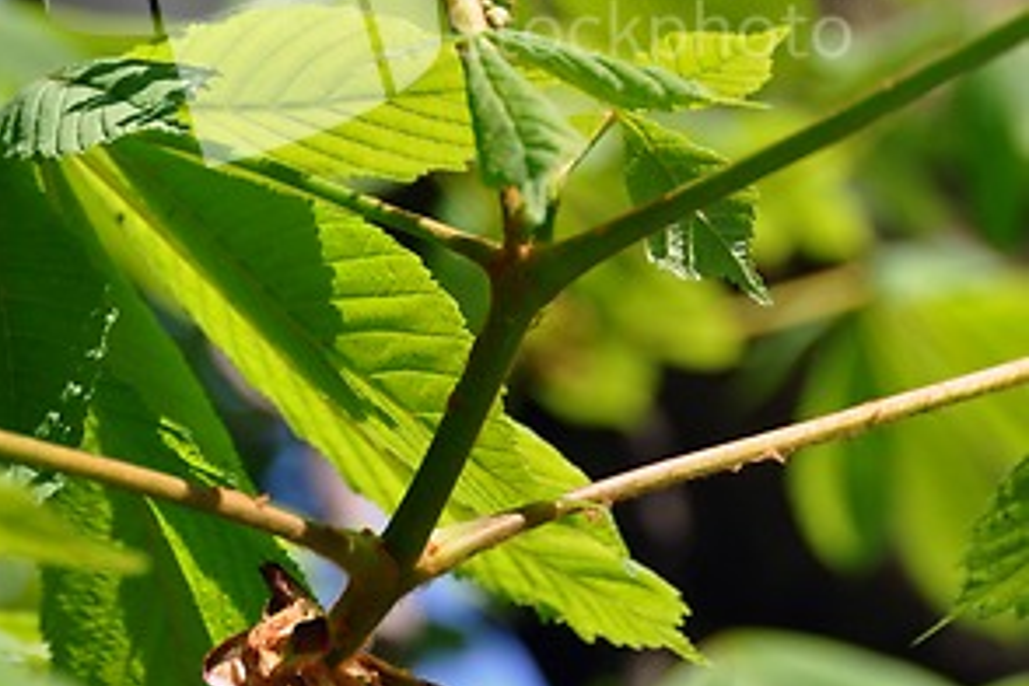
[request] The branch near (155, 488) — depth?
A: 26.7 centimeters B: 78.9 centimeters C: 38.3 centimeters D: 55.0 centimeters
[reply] D: 55.0 centimeters
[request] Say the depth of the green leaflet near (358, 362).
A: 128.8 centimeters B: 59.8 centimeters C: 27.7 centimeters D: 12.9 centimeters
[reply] B: 59.8 centimeters
